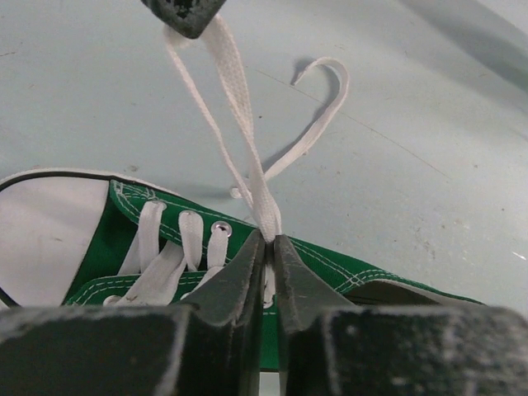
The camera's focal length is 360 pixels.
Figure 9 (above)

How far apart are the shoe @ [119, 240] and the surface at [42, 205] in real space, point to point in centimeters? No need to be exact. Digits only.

4

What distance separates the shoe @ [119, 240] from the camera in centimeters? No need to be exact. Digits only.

17

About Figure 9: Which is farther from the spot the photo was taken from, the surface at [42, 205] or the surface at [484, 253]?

surface at [484, 253]

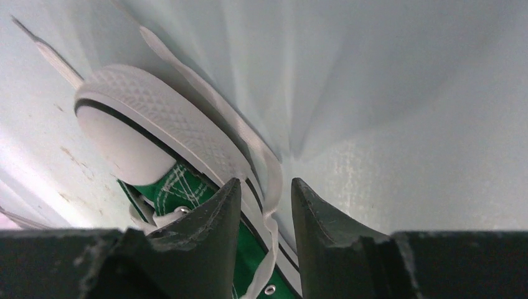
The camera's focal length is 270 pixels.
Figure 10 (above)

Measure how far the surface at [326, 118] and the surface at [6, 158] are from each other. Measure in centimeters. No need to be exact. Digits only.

44

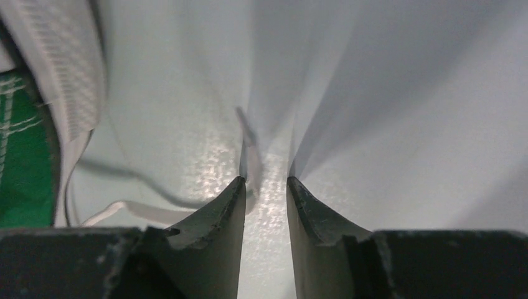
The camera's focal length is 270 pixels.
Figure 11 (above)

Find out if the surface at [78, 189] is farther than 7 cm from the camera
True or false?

true

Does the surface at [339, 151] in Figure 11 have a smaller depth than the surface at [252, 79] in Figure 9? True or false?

true

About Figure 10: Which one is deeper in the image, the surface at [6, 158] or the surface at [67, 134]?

surface at [6, 158]

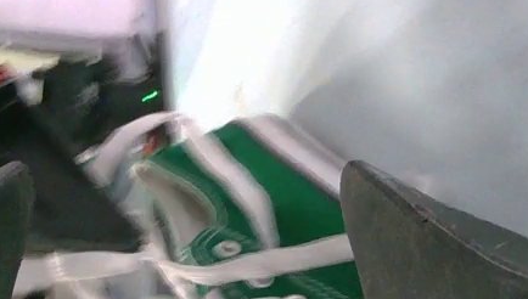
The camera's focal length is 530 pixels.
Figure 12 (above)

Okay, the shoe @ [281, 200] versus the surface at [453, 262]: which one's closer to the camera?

surface at [453, 262]

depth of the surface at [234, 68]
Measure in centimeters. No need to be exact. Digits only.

37

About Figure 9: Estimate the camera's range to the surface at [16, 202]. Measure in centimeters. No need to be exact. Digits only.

16

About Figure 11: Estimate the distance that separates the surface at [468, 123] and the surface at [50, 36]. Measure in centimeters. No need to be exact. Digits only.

16

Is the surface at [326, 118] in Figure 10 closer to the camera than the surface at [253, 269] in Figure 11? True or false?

true

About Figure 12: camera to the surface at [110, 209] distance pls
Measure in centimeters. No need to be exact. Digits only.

21

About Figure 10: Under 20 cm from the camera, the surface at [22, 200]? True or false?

false

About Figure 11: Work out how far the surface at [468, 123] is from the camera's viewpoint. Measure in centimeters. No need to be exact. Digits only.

12

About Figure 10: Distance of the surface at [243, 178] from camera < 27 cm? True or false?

true

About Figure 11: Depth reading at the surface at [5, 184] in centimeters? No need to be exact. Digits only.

10

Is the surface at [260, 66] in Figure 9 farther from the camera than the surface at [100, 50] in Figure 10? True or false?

true

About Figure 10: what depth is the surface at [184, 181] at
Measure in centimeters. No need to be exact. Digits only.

14

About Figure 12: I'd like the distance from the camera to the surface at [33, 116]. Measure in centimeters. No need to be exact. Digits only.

21

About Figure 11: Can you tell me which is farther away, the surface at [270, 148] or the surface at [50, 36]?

surface at [270, 148]

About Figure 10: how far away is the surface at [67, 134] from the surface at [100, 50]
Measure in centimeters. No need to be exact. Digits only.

13

